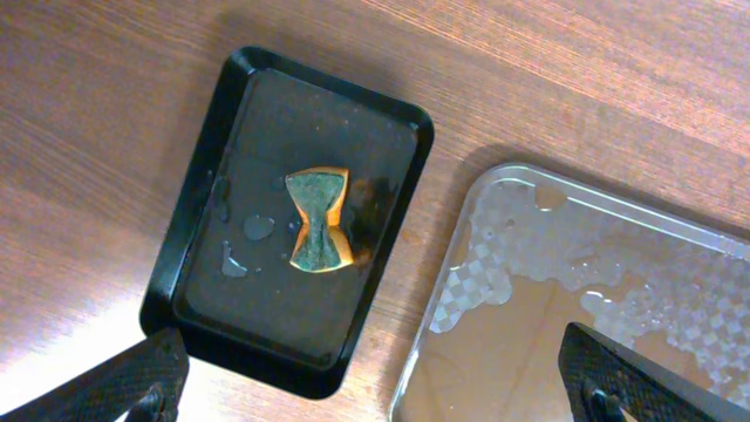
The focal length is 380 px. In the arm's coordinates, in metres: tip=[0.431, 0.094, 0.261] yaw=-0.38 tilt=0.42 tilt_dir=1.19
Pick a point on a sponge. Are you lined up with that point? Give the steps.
Sponge: pixel (316, 185)
Going straight down, the gripper lands at: (374, 237)
Error right in the image ≈ -0.049 m
Error up in the image ≈ 0.048 m
Image right, in the arm's axes = (cos(yaw), sin(yaw)) = (cos(-0.38), sin(-0.38)) = (0.929, -0.371)
Image up, in the arm's axes = (-sin(yaw), cos(yaw)) = (0.371, 0.929)
Move = error right * image right + error up * image up = -0.049 * (0.929, -0.371) + 0.048 * (0.371, 0.929) = (-0.028, 0.063) m
Goal = tip + move = (0.431, 0.094) + (-0.028, 0.063) = (0.403, 0.157) m
Distance to move = sqrt((-0.028)^2 + 0.063^2) = 0.069 m
Lined up (within 0.02 m)? 0.069 >= 0.02, so no
